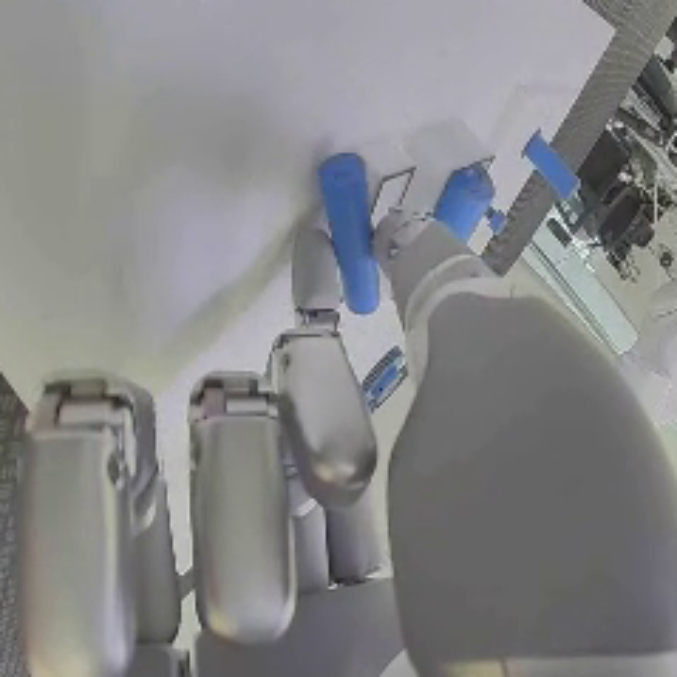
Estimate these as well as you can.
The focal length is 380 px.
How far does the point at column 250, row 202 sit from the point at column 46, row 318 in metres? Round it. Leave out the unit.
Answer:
0.06
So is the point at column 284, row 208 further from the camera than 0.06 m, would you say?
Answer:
Yep
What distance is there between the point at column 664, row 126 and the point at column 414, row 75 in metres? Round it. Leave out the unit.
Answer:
0.81
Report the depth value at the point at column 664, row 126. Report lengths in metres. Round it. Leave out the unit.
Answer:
0.54
